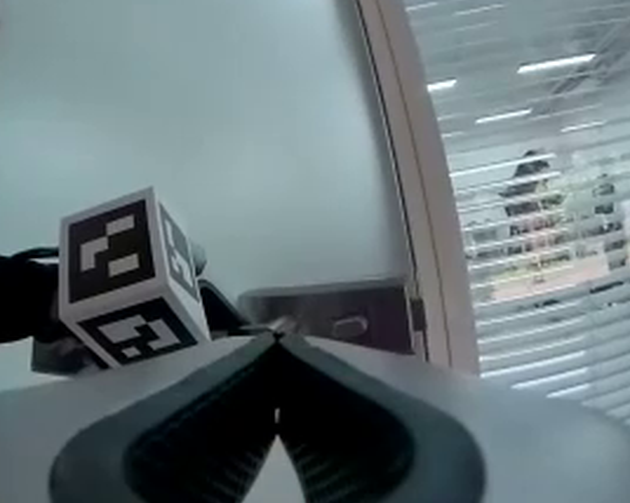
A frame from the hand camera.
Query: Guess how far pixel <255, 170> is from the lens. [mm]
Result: 461
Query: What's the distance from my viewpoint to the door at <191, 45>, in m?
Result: 0.469
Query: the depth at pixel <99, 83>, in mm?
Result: 509
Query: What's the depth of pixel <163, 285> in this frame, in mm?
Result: 176
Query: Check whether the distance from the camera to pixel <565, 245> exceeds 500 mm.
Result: No
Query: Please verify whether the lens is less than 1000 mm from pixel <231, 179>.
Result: Yes
